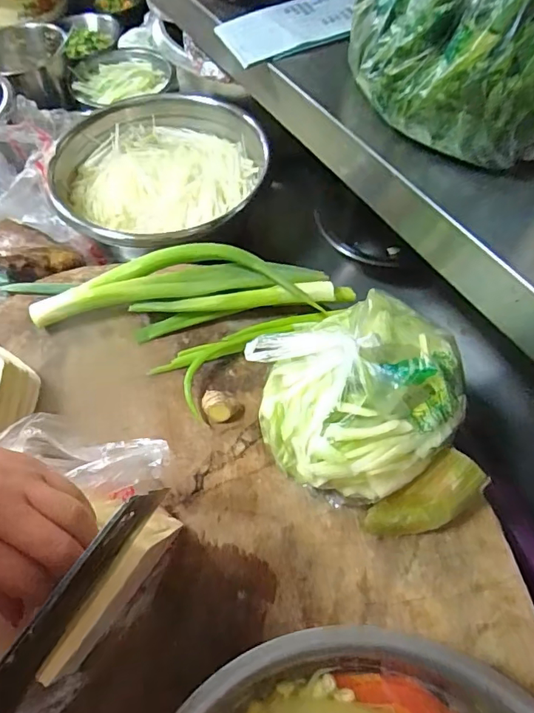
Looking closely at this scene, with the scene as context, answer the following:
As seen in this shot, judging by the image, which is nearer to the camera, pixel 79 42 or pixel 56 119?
pixel 56 119

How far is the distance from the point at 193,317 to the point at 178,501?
0.546 feet

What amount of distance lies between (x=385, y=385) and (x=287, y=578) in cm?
14.9

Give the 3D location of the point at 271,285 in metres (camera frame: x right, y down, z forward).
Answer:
(0.002, -0.061, 0.435)

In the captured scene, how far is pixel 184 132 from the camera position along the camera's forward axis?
67.1cm

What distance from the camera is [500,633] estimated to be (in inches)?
12.28

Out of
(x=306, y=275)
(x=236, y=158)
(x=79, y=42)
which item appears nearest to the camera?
(x=306, y=275)

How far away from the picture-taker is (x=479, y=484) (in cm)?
33.3

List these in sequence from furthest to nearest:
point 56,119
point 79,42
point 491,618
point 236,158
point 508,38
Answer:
1. point 79,42
2. point 56,119
3. point 236,158
4. point 508,38
5. point 491,618

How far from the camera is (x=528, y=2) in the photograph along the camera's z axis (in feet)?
1.133

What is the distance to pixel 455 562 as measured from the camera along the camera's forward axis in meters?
0.333

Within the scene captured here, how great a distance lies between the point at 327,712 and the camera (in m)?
0.250

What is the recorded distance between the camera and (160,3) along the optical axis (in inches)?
25.00

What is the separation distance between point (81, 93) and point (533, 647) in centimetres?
87.3

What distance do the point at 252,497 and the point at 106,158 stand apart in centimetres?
50.4

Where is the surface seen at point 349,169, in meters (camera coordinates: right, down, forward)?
(0.095, -0.221, 0.610)

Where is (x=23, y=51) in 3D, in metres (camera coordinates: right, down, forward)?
(-0.403, -0.497, 0.794)

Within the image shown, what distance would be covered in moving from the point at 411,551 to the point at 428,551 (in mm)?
11

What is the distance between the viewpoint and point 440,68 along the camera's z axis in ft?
1.224

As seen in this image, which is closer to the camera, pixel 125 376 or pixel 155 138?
pixel 125 376

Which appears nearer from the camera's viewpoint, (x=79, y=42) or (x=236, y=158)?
(x=236, y=158)

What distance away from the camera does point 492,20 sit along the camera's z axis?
35.2 cm

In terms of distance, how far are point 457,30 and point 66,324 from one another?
38.1cm
